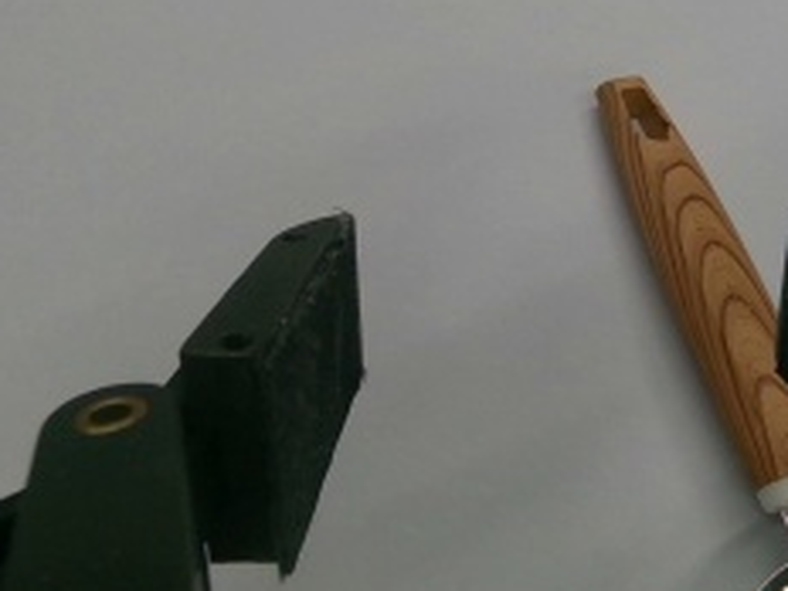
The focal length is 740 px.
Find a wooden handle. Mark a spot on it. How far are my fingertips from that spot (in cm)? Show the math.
Where the fingertips would meet: pixel (555, 273), depth: about 11.4 cm
Wooden handle: pixel (694, 246), depth: about 17.3 cm
Forward = object depth - fingertip depth = 17.3 - 11.4 = 5.9 cm
Right of the fingertips: about 3.8 cm
Down from the fingertips: about -0.2 cm
Distance = sqrt(forward^2 + right^2 + down^2) = sqrt(5.9^2 + 3.8^2 + (-0.2)^2) = 7.0 cm
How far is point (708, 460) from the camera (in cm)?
16.2
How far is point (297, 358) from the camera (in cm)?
7.7
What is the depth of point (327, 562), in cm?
14.9
